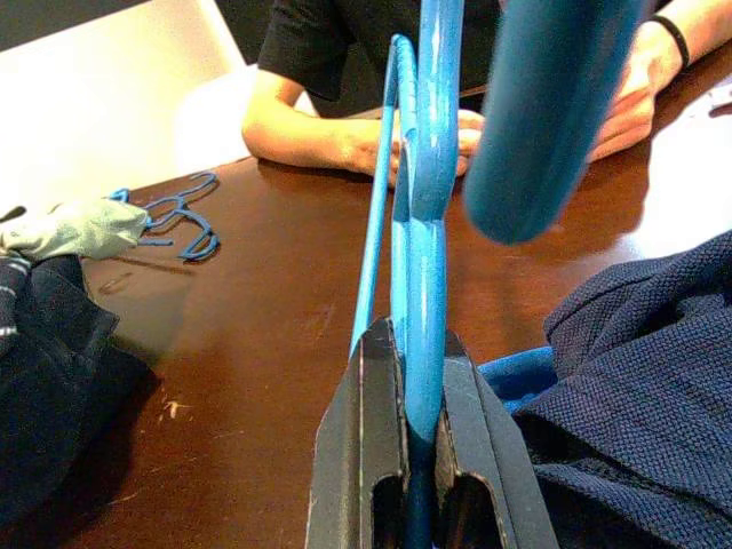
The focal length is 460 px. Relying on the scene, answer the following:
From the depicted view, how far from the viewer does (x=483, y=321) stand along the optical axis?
256 millimetres

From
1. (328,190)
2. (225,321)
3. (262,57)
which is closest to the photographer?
(225,321)

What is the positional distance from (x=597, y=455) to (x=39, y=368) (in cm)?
25.5

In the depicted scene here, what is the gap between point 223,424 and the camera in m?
0.255

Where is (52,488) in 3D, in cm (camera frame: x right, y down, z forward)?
(-16.6, 11.8, 24.5)

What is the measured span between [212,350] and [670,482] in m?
0.284

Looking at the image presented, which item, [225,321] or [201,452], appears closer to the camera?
[201,452]

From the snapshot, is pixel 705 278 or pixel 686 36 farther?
pixel 686 36

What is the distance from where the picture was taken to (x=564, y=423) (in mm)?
107

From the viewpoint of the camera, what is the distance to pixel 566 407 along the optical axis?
109 millimetres

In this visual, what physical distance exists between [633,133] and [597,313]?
24.5 centimetres

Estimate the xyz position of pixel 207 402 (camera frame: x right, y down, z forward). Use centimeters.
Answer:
(-9.4, 8.1, 27.6)

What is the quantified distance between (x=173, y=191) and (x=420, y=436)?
0.668 meters

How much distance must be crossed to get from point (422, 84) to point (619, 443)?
0.274 feet

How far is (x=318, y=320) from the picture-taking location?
1.003 ft

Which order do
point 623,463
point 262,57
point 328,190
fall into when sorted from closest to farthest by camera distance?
1. point 623,463
2. point 328,190
3. point 262,57

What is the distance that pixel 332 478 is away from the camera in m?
0.065

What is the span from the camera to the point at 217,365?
0.303 metres

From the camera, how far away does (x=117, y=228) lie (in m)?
0.346

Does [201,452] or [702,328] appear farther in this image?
[201,452]

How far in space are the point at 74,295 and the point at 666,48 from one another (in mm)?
460

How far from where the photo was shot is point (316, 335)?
293mm

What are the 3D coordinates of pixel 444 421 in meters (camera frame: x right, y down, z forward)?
(0.012, 0.024, 0.071)
